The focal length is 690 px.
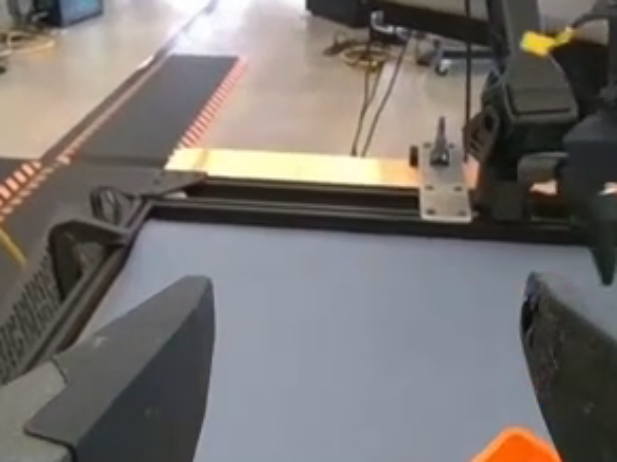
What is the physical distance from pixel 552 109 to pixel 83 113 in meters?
2.853

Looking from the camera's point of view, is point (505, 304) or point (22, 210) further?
point (22, 210)

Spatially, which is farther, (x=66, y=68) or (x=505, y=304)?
(x=66, y=68)

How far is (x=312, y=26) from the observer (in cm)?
430.3

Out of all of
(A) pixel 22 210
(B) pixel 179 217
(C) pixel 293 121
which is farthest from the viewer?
(C) pixel 293 121

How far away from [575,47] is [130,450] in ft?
2.253

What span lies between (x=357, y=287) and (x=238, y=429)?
0.189m

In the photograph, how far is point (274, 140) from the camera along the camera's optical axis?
284.0cm

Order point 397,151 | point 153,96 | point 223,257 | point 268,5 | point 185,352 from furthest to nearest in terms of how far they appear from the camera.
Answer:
1. point 268,5
2. point 153,96
3. point 397,151
4. point 223,257
5. point 185,352

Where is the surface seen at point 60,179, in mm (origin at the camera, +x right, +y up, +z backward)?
(-939, 198, -2579)

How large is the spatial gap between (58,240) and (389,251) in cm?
31.8

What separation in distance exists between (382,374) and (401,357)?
2.5cm

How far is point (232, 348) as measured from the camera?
553 mm

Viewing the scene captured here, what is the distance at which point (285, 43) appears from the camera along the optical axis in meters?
4.005

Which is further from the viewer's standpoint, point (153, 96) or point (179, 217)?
point (153, 96)

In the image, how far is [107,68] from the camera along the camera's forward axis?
366.0 cm

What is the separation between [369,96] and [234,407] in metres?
2.887

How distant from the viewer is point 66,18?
440.9 cm

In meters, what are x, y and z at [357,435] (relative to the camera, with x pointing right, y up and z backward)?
(0.033, -0.140, -0.479)

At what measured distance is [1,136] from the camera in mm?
2912

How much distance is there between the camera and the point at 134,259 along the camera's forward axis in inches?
25.91

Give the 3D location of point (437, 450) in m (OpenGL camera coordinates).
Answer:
(0.086, -0.146, -0.467)

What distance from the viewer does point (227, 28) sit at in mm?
4271
